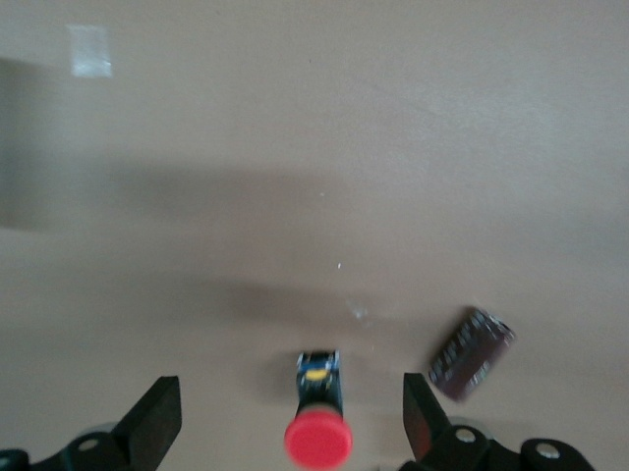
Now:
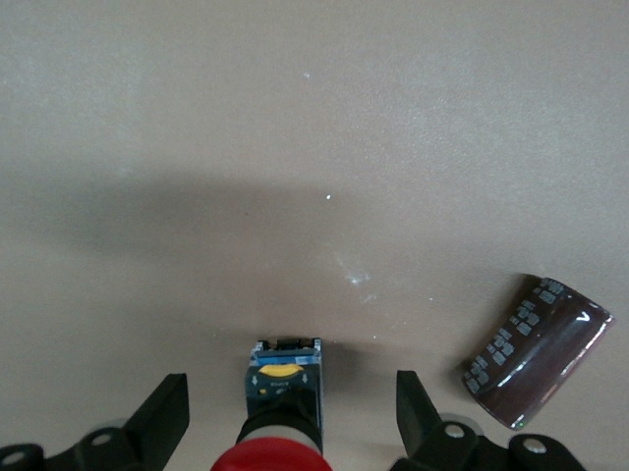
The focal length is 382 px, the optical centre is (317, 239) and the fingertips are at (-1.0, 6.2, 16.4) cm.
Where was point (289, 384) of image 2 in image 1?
[322, 382]
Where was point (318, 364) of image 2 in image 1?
[338, 369]
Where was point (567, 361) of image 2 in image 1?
[489, 363]
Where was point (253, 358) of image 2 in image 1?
[299, 366]
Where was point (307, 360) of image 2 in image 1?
[331, 366]
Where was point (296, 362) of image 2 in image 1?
[325, 368]
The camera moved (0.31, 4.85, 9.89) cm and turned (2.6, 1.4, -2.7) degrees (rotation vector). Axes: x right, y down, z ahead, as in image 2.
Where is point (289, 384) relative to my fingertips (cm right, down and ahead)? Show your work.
Match in image 1: (322, 382)
Lens distortion: small
Corrected for the turn = (322, 382) rotated by (-2.6, -1.4, 2.7) degrees = (305, 402)
Shift in y = 402 - 384 = 18 px
Pixels from centre = 402 - 239 = 163 px
Depth = (focal length · move down - pixels from centre · move ahead) / shift = (382 · 4.85 - 163 · 9.89) / 18 = (1852.7 - 1612.07) / 18 = 240.63 / 18 = 13.4 cm
Right of the camera = (x - centre x) · depth / focal length = (289 - 317) · 13.4 / 382 = -1.0 cm
Down from the camera = (y - centre y) · depth / focal length = (384 - 239) · 13.4 / 382 = 5.1 cm
From the fingertips = (right, down, depth) - fingertips = (-1.0, 5.1, 13.4) - (-1.0, 6.2, 16.4) = (0.0, -1.1, -3.0) cm
Between the fingers? maybe
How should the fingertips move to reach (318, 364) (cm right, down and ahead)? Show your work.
Match in image 1: (338, 369)
Lens distortion: small
Corrected for the turn = (338, 369) rotated by (-2.6, -1.4, 2.7) degrees = (322, 389)
Shift in y = 389 - 364 = 25 px
Pixels from centre = 389 - 239 = 150 px
Depth = (focal length · move down - pixels from centre · move ahead) / shift = (382 · 4.85 - 150 · 9.89) / 25 = (1852.7 - 1483.5) / 25 = 369.2 / 25 = 14.8 cm
Right of the camera = (x - centre x) · depth / focal length = (318 - 317) · 14.8 / 382 = 0.0 cm
Down from the camera = (y - centre y) · depth / focal length = (364 - 239) · 14.8 / 382 = 4.8 cm
From the fingertips = (right, down, depth) - fingertips = (0.0, 4.8, 14.8) - (-1.0, 6.2, 16.4) = (1.0, -1.4, -1.6) cm
Between the fingers? maybe
